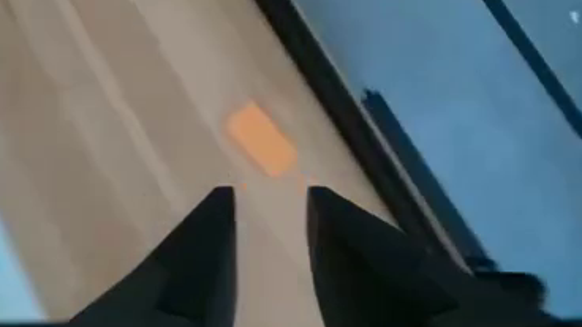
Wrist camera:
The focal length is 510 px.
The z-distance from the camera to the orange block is 43.6 centimeters.
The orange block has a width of 3.3 centimeters.
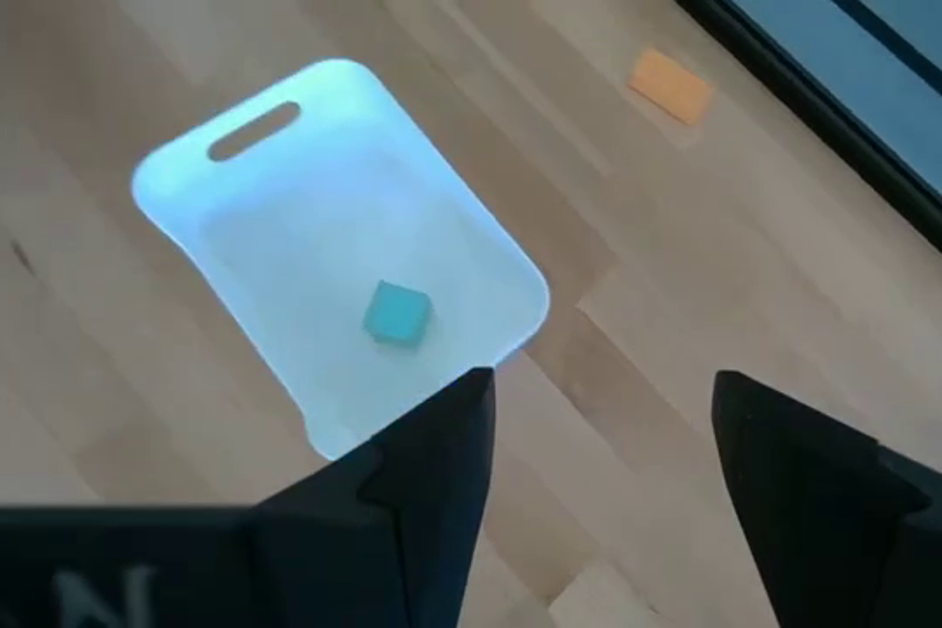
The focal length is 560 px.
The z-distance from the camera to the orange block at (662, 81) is 43.4 centimeters.
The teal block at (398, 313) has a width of 3.5 centimeters.
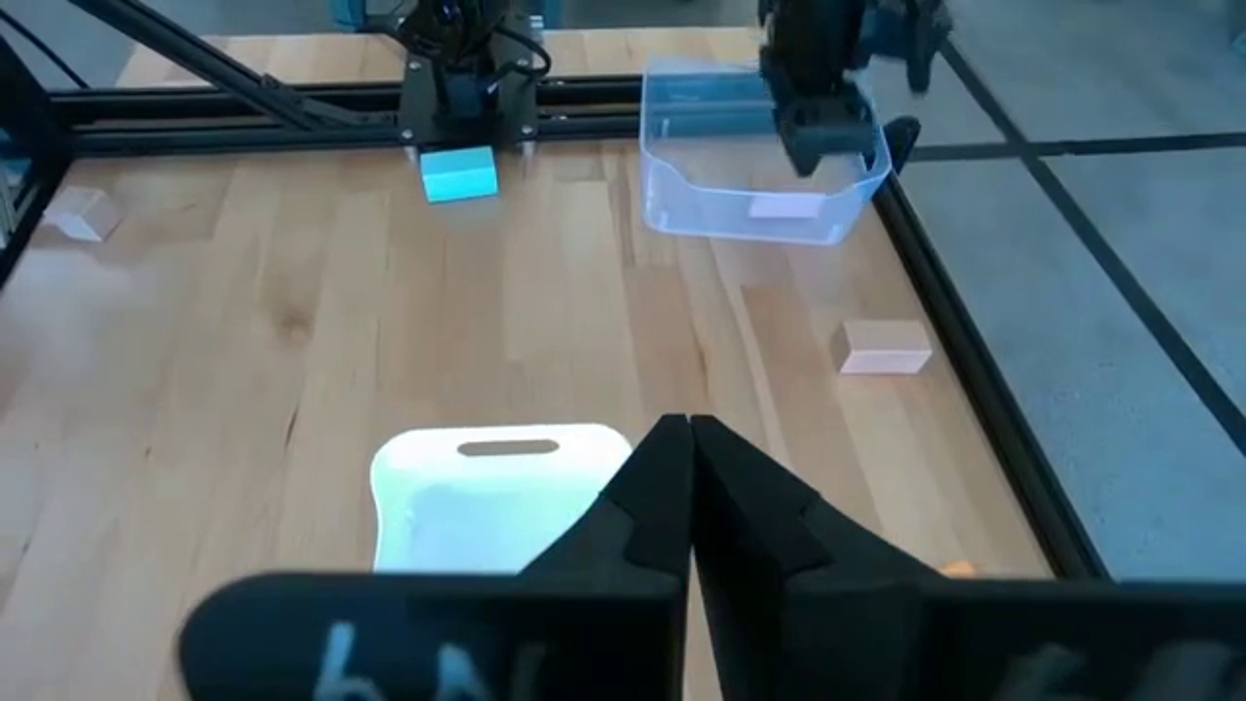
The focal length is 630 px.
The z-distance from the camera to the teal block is 53.9 centimeters.
